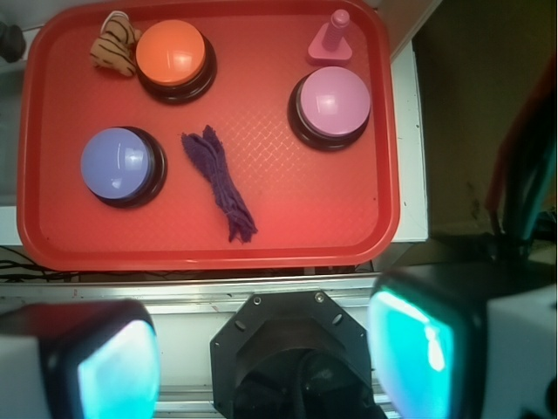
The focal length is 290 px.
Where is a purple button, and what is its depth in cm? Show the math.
Pixel: (123, 165)
Edges: (118, 127), (118, 202)
Size in the image = 202 − 127 = 75 px
Real size ≈ 6.9 cm
Depth = focal length × real size ÷ size in the image = 290 × 6.9 ÷ 75 = 26.7 cm
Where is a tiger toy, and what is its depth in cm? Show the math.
Pixel: (115, 44)
Edges: (110, 68), (128, 17)
Size in the image = √((128 − 110)² + (68 − 17)²) = 54 px
Real size ≈ 5.2 cm
Depth = focal length × real size ÷ size in the image = 290 × 5.2 ÷ 54 = 27.9 cm
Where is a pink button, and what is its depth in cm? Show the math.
Pixel: (330, 105)
Edges: (299, 102), (370, 102)
Size in the image = 370 − 299 = 71 px
Real size ≈ 6.8 cm
Depth = focal length × real size ÷ size in the image = 290 × 6.8 ÷ 71 = 27.8 cm
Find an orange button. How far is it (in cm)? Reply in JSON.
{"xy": [174, 57], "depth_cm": 25.9}
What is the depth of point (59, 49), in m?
0.289
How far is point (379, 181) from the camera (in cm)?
29.8
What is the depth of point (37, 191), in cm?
28.1
